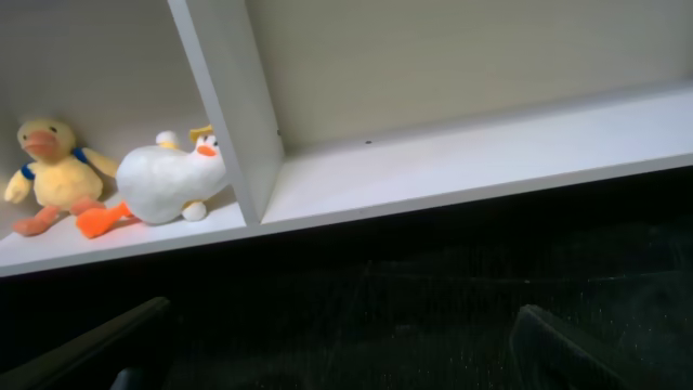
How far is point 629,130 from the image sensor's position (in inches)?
14.02

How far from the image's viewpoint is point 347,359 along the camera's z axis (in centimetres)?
28.3

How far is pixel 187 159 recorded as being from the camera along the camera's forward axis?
32.6cm

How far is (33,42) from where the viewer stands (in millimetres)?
387

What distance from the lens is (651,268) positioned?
11.64 inches

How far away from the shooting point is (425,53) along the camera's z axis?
422 mm

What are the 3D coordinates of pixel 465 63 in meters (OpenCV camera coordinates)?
(0.146, -0.164, 0.428)

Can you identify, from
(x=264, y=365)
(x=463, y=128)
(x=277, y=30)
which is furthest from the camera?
(x=463, y=128)

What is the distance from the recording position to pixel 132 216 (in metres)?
0.36

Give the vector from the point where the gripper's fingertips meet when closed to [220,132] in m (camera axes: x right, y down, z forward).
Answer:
(-0.100, -0.083, 0.185)

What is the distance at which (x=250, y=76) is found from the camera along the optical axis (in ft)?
1.20

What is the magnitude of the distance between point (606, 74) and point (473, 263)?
310 millimetres

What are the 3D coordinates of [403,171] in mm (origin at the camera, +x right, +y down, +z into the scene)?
(61, -28, 371)

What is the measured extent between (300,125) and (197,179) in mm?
176

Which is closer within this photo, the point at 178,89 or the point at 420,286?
the point at 420,286

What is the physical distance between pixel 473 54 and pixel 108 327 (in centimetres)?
45.1

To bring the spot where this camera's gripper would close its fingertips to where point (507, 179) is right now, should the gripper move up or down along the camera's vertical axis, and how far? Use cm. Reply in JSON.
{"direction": "up", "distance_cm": 4.8}

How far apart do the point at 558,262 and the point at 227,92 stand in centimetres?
32.9

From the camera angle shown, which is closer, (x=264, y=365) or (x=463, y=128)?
(x=264, y=365)

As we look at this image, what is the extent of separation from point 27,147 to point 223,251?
0.778 ft

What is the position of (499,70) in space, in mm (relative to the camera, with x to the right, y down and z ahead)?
(190, -157, 433)

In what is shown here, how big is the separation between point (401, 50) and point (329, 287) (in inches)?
11.23

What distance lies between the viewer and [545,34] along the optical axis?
414 mm

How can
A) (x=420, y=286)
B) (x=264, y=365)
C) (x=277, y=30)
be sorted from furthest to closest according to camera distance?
(x=277, y=30), (x=420, y=286), (x=264, y=365)

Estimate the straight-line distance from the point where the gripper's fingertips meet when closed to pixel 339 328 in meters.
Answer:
0.23

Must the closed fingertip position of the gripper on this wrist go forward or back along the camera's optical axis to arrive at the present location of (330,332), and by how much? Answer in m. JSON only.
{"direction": "forward", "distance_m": 0.209}

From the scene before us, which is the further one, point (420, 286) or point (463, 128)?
point (463, 128)
